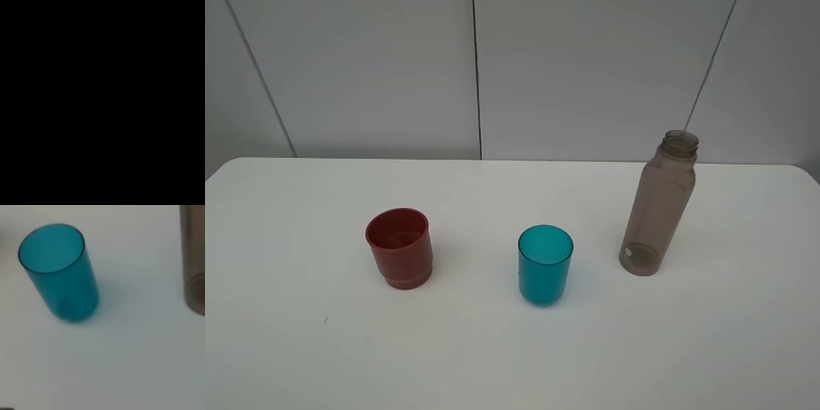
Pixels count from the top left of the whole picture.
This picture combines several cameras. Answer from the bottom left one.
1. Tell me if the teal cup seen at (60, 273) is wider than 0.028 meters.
Yep
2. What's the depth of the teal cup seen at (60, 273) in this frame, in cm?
38.4 centimeters
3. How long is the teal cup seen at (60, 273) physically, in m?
0.112 meters
